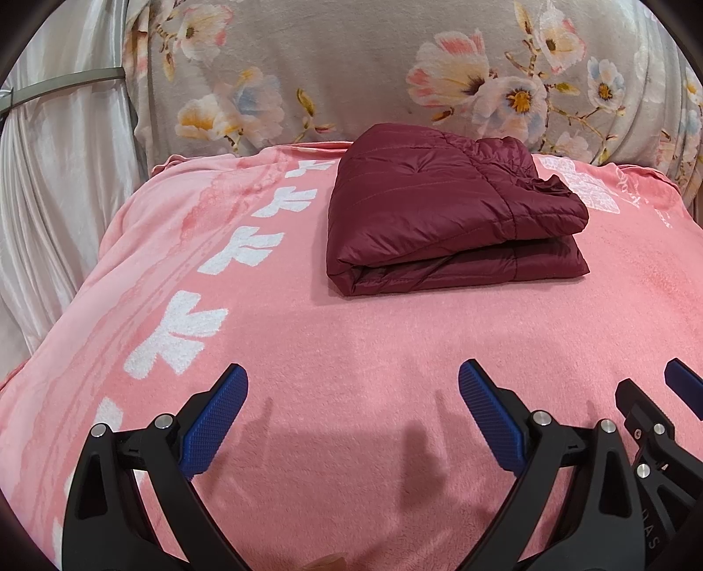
Compare the grey floral cover at (352, 66) with the maroon puffer jacket at (448, 220): which one is closer to the camera? -> Pretty sure it's the maroon puffer jacket.
Say the depth of the surface at (567, 408). Report lengths in inches. -> Close to 4.4 inches.
Looking at this photo, would you say the surface at (455, 72) is nearer to the camera than the surface at (285, 497)? (Y/N) -> N
Please tell me the depth of the surface at (277, 69) as seen from the camera. Report lengths in inches. -> It's roughly 16.5 inches from the lens.
How far does the camera sit from the surface at (444, 489) (inches)? -> Depth: 3.9 inches.
Distance from the maroon puffer jacket at (448, 220) to the grey floral cover at (352, 66) (inches)? -> Somewhere around 17.6 inches.
Check if the surface at (331, 276) is closer to camera than the surface at (369, 370). (Y/N) -> N
Give an estimate of the distance between the surface at (455, 72) and the surface at (331, 276). Report lengths in inches. -> About 19.5 inches, straight-line.
